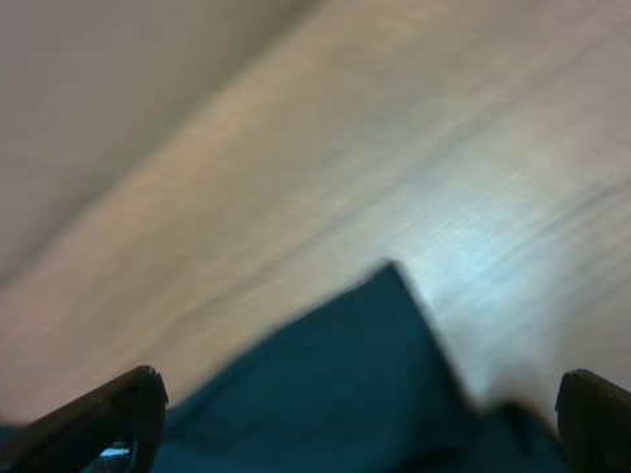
Figure out if the end effector must move up or down in its own image frame to point at the black fabric at column 335, row 401.
Answer: It has to go down to point at the black fabric at column 335, row 401.
Determine the left-right offset of the black fabric at column 335, row 401 from the fingertips.
Answer: Close to 1.8cm left.
The black fabric at column 335, row 401 — how far ahead of the fingertips along the approach axis?
Answer: Around 15.1cm forward.
